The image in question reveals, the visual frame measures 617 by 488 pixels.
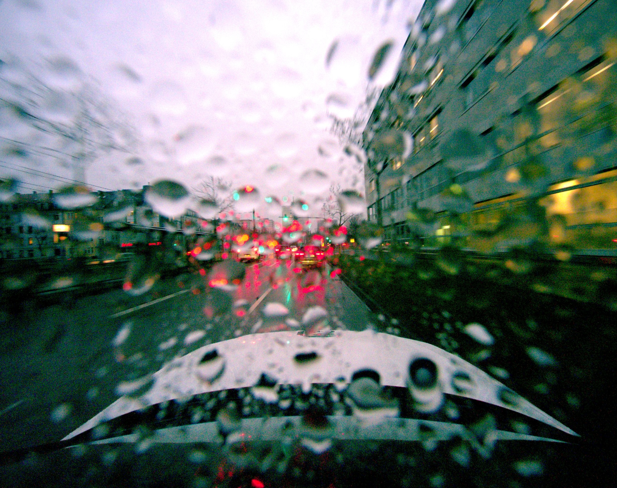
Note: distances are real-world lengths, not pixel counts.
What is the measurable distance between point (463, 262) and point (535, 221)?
3.08m

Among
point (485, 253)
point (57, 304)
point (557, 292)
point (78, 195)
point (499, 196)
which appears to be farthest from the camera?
point (485, 253)

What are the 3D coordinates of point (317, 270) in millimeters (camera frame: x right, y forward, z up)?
(276, 13138, -1544)

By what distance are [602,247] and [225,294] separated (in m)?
12.5

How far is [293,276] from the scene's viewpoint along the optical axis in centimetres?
1299

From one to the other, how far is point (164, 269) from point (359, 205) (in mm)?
15629

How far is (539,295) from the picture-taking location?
4.12 metres

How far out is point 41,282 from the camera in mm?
7065

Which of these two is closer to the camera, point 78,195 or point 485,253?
point 78,195

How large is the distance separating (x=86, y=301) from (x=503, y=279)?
11389 mm

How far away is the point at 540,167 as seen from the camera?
9365 millimetres

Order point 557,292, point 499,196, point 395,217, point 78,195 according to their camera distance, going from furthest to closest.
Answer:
point 395,217 → point 499,196 → point 78,195 → point 557,292

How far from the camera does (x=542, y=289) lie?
4386mm

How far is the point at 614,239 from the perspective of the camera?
24.3 ft

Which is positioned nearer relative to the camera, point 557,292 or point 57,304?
point 557,292

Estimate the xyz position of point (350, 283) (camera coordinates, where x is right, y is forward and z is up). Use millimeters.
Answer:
(1449, 8859, -1559)

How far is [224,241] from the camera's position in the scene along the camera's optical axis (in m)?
23.8

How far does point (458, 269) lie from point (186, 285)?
1032cm

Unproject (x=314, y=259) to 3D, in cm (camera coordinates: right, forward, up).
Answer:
(8, 1318, -92)

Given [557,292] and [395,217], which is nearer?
[557,292]

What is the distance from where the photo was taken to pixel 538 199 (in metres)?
9.48

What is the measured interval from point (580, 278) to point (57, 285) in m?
14.6

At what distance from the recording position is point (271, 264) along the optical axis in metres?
18.7
